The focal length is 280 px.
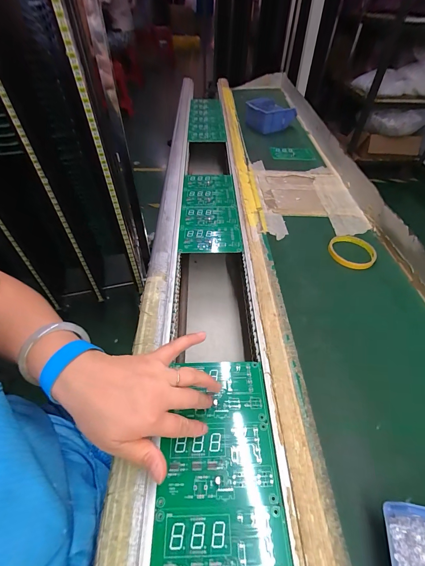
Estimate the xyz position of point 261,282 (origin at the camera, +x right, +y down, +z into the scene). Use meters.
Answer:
(0.082, -0.001, 0.466)

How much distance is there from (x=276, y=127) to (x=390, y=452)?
1058mm

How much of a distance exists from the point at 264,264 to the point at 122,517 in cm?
38.3

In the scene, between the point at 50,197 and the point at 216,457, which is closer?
the point at 216,457

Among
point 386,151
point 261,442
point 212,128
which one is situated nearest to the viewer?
point 261,442

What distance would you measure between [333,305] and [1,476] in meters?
0.43

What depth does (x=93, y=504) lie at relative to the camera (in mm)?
353

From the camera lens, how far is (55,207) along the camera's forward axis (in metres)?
0.81

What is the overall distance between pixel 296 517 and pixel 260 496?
0.04 metres

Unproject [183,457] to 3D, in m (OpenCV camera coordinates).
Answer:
(-0.031, 0.187, 0.300)

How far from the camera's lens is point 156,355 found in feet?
0.96

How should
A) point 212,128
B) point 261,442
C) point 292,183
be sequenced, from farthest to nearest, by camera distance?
point 212,128
point 292,183
point 261,442

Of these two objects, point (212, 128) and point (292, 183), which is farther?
point (212, 128)

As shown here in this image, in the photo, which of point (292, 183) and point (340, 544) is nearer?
point (340, 544)

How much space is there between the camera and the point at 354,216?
622 millimetres

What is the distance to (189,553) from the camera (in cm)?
24.9

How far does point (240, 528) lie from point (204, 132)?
112.3 centimetres

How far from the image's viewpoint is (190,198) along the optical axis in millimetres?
677

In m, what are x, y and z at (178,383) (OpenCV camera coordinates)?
(-0.035, 0.104, 0.289)

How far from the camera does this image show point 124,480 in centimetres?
27.6

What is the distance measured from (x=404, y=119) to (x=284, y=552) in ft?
8.78

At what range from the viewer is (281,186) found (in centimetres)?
70.6

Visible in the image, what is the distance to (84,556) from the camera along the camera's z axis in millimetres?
316
